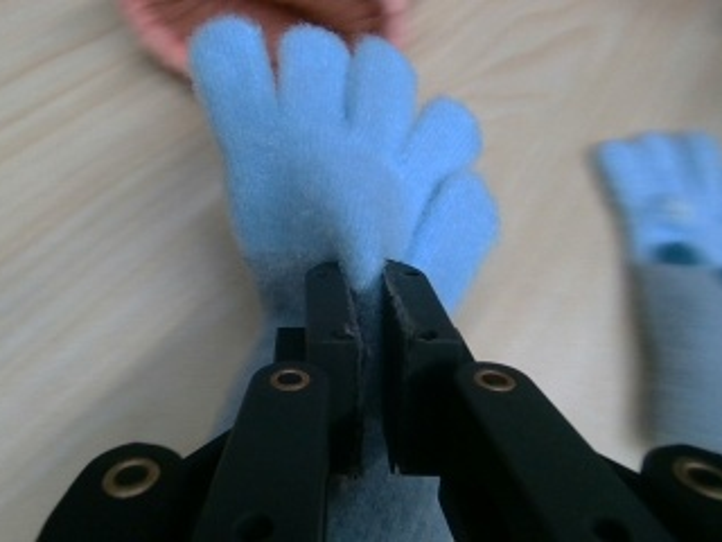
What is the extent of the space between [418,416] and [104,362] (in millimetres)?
94

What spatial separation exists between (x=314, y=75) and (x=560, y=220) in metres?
0.112

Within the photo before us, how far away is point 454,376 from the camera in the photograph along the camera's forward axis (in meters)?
0.075

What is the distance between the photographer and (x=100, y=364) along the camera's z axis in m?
0.129

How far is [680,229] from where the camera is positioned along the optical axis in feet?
0.616

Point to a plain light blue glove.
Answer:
(348, 179)

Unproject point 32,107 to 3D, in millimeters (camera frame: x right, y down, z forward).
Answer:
(-109, -54, 151)

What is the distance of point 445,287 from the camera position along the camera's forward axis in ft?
0.430

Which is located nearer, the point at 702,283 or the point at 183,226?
the point at 183,226

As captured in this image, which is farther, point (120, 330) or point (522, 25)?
point (522, 25)

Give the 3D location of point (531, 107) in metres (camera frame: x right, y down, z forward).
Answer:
(0.069, -0.067, 0.205)

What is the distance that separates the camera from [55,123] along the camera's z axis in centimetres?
15.1

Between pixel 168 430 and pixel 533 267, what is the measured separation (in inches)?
5.11

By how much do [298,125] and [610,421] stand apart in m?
0.133

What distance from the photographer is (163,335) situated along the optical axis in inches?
5.35

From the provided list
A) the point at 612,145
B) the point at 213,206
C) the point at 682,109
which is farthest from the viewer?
the point at 682,109

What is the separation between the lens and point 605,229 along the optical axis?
19.1 centimetres

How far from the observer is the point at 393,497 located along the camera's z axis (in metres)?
0.092
